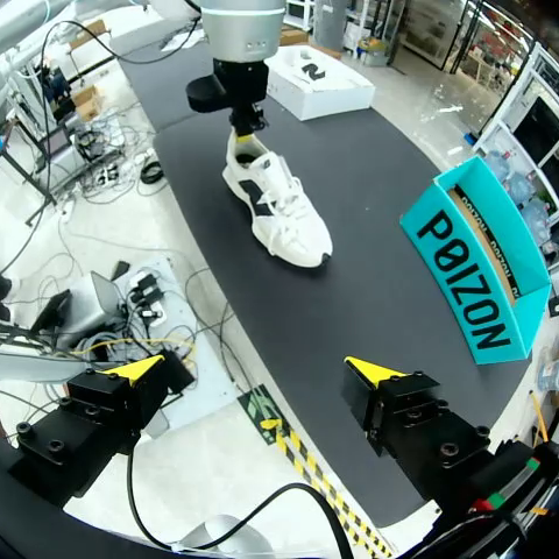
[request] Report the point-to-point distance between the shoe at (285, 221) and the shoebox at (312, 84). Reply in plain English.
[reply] A string stretched from the shoe at (285, 221) to the shoebox at (312, 84) would measure 62.3 cm.
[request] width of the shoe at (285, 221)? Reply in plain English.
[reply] A grasp on the shoe at (285, 221) requires a jaw opening of about 10.2 cm.
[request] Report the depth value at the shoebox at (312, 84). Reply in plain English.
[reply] The shoebox at (312, 84) has a depth from the camera of 64.2 cm.
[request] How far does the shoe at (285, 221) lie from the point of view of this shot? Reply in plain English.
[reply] The camera's distance to the shoe at (285, 221) comes out to 40.9 cm.
